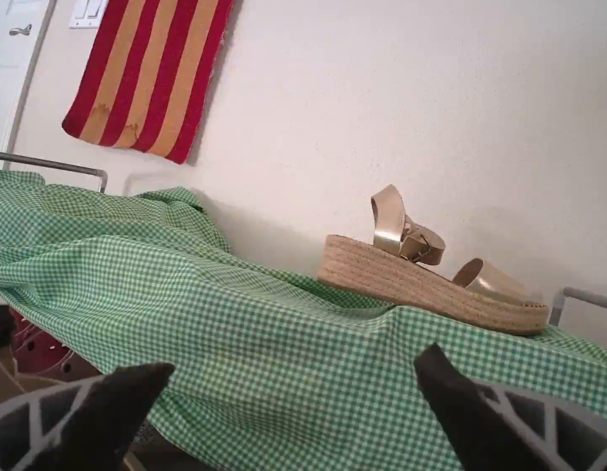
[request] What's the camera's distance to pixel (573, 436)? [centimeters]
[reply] 7
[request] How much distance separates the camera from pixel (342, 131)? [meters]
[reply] 0.71
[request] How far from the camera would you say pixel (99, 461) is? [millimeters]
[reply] 82
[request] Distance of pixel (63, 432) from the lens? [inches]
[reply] 3
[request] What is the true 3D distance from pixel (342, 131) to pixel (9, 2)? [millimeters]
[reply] 1292
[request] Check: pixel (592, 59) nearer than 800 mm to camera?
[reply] yep
